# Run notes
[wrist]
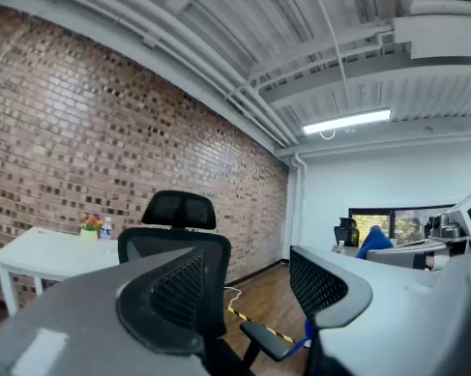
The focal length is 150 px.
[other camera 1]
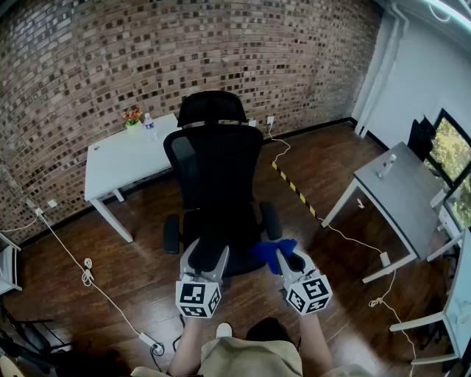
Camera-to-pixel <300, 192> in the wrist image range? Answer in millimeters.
It's roughly 3102 millimetres from the lens.

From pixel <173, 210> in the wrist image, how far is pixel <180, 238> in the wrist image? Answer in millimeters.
roughly 140 millimetres

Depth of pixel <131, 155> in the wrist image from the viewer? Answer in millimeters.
I'd say 1119 millimetres.

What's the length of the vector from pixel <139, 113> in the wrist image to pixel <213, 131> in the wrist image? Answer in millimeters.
~902 millimetres

